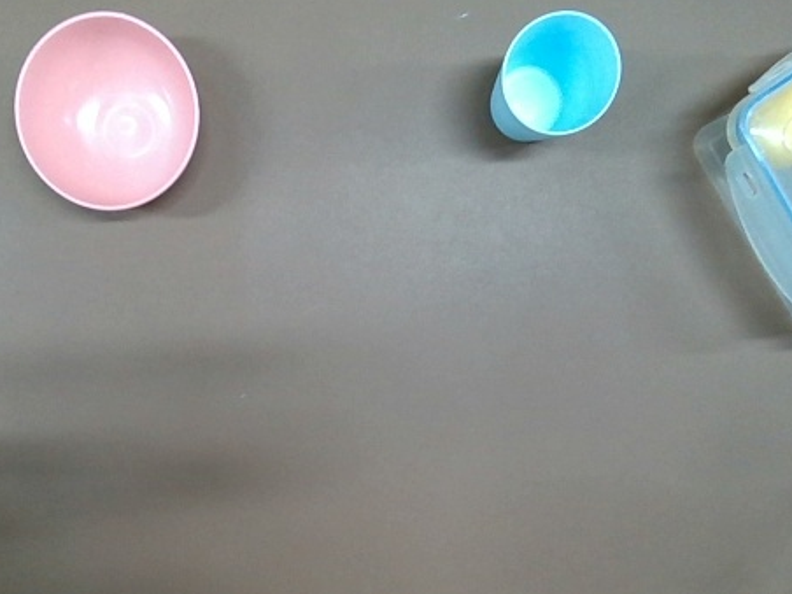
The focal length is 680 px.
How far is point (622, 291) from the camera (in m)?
0.540
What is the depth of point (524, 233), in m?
0.535
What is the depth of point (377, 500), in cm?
58.1
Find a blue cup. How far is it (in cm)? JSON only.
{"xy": [563, 63], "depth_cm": 49.0}
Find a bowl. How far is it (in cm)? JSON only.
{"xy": [107, 97], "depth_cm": 51.8}
